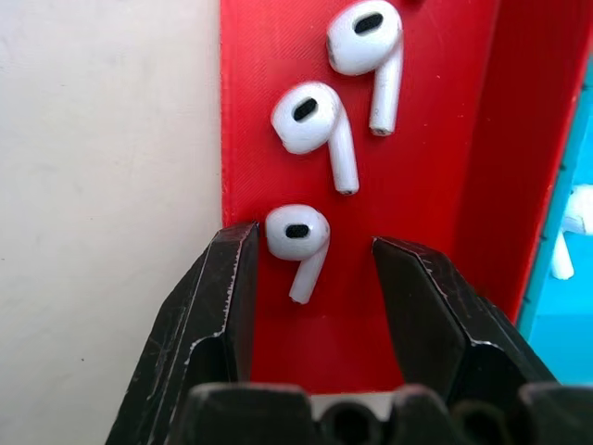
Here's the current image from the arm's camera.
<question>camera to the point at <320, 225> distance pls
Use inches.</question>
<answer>roughly 3.7 in</answer>
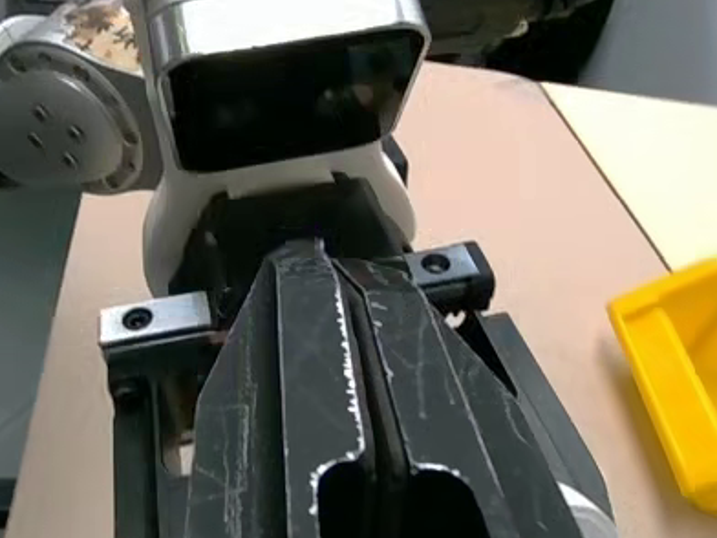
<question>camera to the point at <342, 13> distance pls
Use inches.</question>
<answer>roughly 3.9 in</answer>
